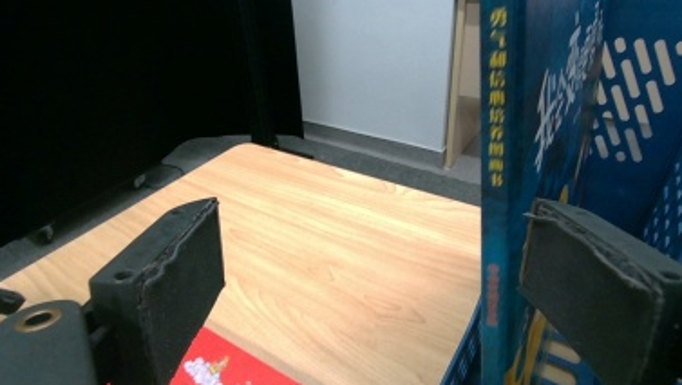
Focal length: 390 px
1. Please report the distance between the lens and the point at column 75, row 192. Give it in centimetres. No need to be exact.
140 centimetres.
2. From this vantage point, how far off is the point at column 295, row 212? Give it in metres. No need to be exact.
0.50 metres.
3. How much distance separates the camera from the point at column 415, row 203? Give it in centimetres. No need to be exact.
49 centimetres.
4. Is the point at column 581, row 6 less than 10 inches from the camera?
Yes.
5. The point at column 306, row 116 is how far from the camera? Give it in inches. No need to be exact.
79 inches.
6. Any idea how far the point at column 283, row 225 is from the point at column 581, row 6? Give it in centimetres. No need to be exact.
38 centimetres.
